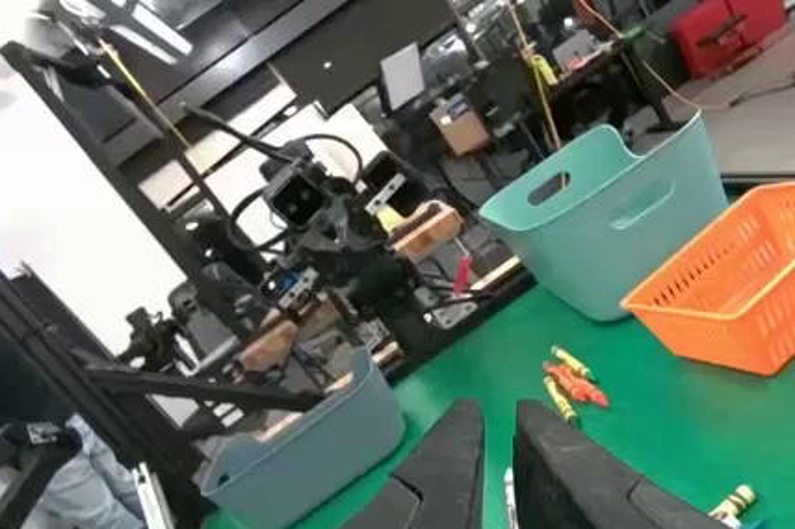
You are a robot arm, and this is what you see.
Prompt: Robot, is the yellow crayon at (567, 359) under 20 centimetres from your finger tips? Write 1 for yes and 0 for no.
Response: 0

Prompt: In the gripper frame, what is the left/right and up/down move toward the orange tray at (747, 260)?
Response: Right by 8 inches; down by 2 inches.

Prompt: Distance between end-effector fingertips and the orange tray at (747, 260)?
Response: Approximately 16 inches.

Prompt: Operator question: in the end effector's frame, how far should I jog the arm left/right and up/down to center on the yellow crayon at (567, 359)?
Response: Right by 3 inches; down by 6 inches.

